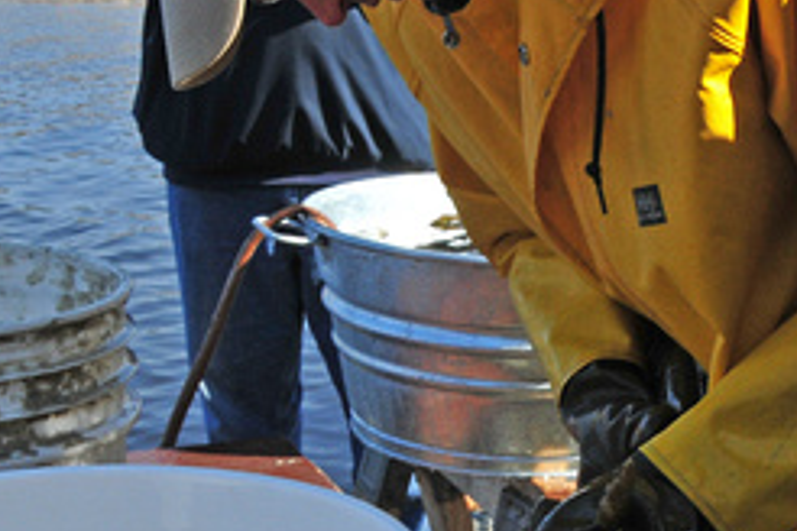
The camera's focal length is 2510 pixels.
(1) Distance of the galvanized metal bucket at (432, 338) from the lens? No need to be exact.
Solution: 2.3 metres.
